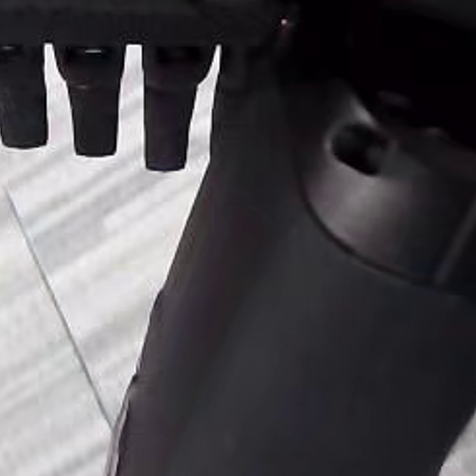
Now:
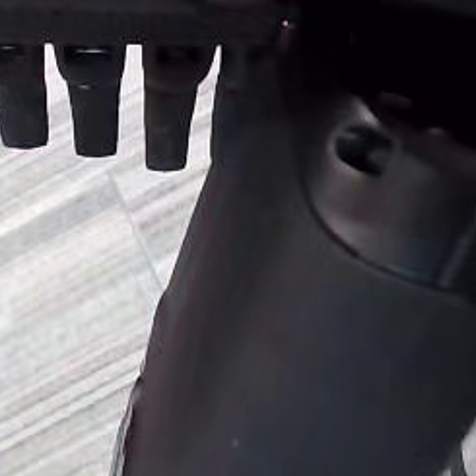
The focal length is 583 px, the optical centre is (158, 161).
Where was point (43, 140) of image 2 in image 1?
on the gripper
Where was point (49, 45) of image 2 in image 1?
on the gripper
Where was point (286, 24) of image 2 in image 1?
on the gripper
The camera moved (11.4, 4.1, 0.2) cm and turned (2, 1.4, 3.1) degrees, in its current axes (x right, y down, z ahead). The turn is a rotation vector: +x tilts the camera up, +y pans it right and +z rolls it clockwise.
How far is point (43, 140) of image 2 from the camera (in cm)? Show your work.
In image 1: it moves with the camera, so can't triangulate
Depth ≈ 7.2 cm
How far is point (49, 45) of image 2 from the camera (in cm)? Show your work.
In image 1: it moves with the camera, so can't triangulate
Depth ≈ 7.4 cm
